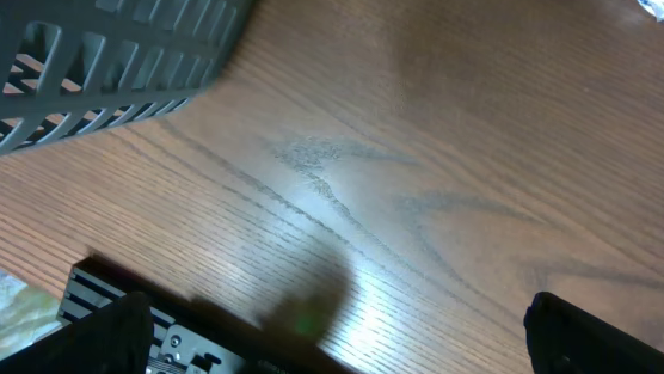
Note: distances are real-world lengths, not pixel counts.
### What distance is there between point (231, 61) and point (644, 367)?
approx. 30.4 centimetres

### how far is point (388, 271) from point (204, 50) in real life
approx. 21.7 centimetres

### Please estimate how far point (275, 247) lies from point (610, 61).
approx. 28.9 centimetres

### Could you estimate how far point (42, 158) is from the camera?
approx. 34.4 centimetres

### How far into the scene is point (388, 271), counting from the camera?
approx. 32.1 centimetres

